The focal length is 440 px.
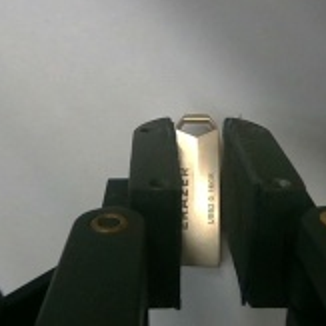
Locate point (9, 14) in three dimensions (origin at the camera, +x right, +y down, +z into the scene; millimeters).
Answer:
(-50, -48, 142)

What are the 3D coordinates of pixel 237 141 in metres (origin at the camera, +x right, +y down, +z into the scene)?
(0.016, -0.005, 0.094)

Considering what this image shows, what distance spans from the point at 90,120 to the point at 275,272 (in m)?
0.068

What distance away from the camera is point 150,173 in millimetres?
86

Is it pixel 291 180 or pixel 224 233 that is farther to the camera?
pixel 224 233

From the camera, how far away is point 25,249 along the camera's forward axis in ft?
0.397

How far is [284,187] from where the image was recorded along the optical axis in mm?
77

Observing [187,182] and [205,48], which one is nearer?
[187,182]

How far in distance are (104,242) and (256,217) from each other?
1.09 inches

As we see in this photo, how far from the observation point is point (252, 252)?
3.15 inches

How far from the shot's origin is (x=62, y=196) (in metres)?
0.121

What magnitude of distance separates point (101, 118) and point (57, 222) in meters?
0.032

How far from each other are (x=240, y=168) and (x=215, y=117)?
3.0cm

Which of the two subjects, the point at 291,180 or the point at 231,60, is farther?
the point at 231,60

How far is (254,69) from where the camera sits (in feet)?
0.373

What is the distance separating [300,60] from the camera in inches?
4.36

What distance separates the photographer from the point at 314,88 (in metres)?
0.108
